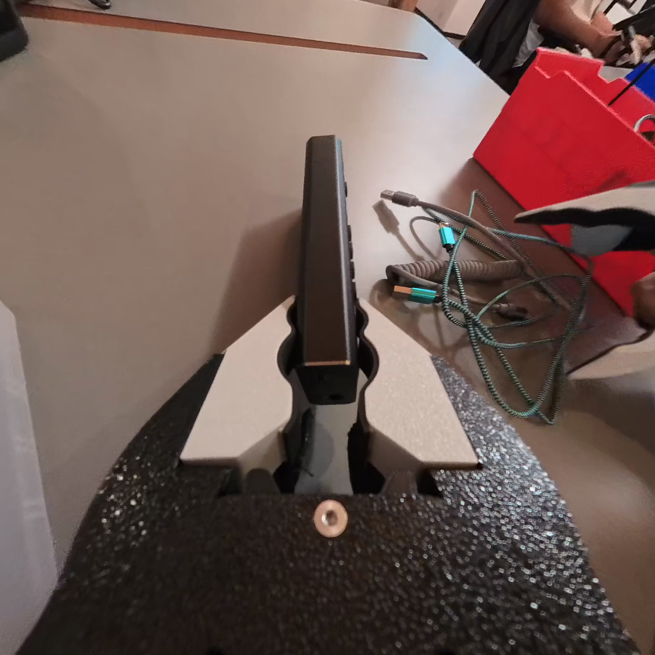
closer: the grey straight plug @ 400,197 or the red plastic bin @ 567,148 ... the grey straight plug
the surface at 448,277 or the long black rectangular USB hub @ 324,248 nearer camera ... the long black rectangular USB hub @ 324,248
line length the long black rectangular USB hub @ 324,248 to the grey straight plug @ 400,197 ... 15.4 centimeters
Distance (the smooth beige tabletop @ 142,177, the surface at 448,277) ... 22.3 centimeters
depth at the smooth beige tabletop @ 142,177 ... 18.3 centimeters
depth of the surface at 112,4 ... 25.7 centimeters
camera-to-surface at 199,500 distance ... 5.5 centimeters
